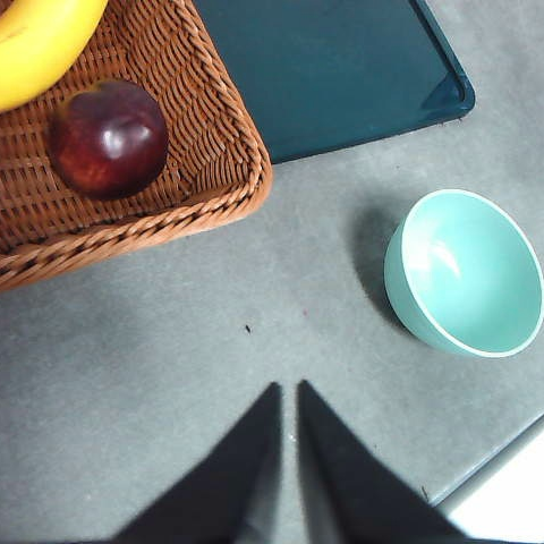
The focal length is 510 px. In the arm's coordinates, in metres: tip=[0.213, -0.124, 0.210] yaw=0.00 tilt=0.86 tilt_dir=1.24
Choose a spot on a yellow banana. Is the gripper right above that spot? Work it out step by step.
Yellow banana: pixel (5, 50)
Where the gripper would land: (171, 467)
Offset right in the picture ≈ -0.115 m
Offset up in the picture ≈ 0.197 m
Picture right, in the arm's axes = (cos(yaw), sin(yaw)) = (cos(0.00), sin(0.00)) = (1.000, 0.000)
Picture up, in the arm's axes = (-sin(yaw), cos(yaw)) = (0.000, 1.000)
Move = offset right × picture right + offset up × picture up = -0.115 × (1.000, 0.000) + 0.197 × (0.000, 1.000) = (-0.115, 0.197) m
Target = tip + move = (0.213, -0.124) + (-0.115, 0.197) = (0.098, 0.073) m
Length of the move = √((-0.115)² + 0.197²) = 0.228 m
Lined up (within 0.02 m)? 0.228 ≥ 0.02, so no
